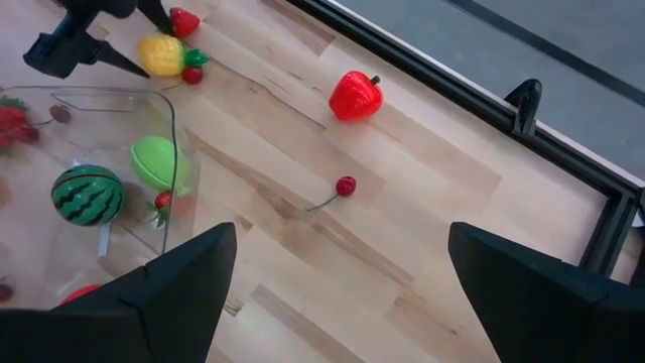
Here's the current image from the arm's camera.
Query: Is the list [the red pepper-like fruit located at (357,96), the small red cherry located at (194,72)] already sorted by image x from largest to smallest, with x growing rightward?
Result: Yes.
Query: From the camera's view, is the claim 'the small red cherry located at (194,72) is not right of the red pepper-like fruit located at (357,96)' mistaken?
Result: No.
